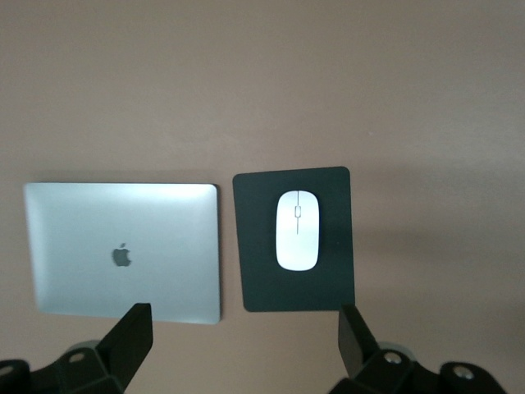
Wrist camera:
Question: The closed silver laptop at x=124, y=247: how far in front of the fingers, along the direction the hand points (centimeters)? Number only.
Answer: 31.2

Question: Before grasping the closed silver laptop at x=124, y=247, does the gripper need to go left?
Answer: Yep.

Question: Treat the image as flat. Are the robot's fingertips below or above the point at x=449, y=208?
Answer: Below.

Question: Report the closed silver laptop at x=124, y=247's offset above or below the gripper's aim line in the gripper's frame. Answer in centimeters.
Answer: 3.6 down

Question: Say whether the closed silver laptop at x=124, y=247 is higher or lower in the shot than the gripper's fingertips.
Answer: Higher.

